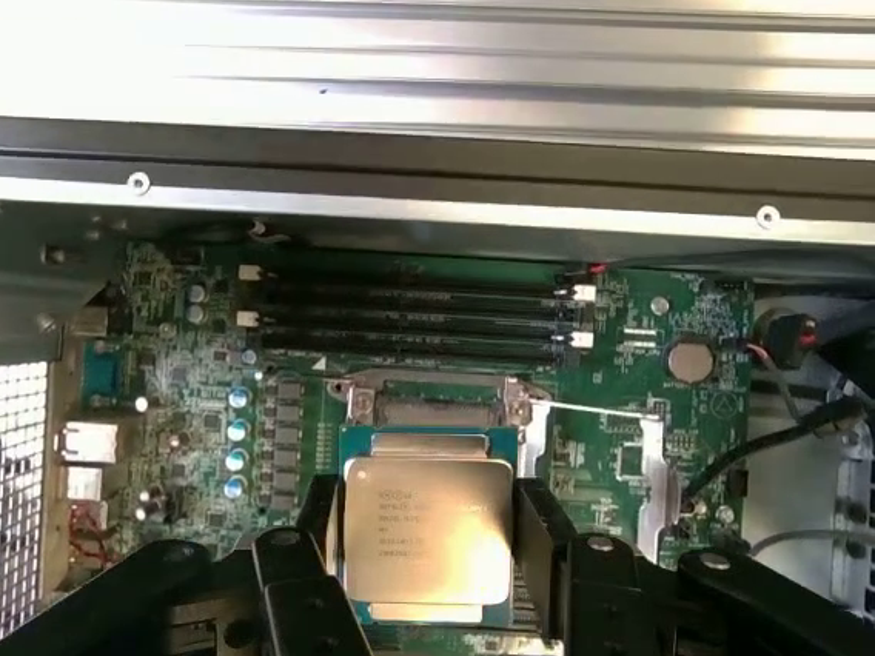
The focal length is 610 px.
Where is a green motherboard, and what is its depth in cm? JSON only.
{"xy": [239, 342], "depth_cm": 28.9}
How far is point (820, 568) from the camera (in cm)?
29.8
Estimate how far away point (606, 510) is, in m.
0.284
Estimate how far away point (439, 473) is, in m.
0.140
